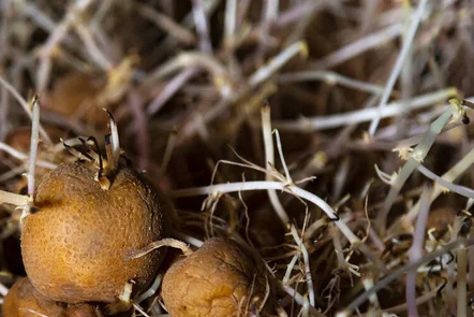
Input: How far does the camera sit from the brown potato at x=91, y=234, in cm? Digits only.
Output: 35.5
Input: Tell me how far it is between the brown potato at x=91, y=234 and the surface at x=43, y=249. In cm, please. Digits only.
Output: 2.0
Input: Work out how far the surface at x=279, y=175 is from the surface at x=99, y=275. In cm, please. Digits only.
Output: 8.7
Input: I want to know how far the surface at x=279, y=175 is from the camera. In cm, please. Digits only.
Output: 38.2
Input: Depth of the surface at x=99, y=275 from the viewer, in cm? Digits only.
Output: 36.0
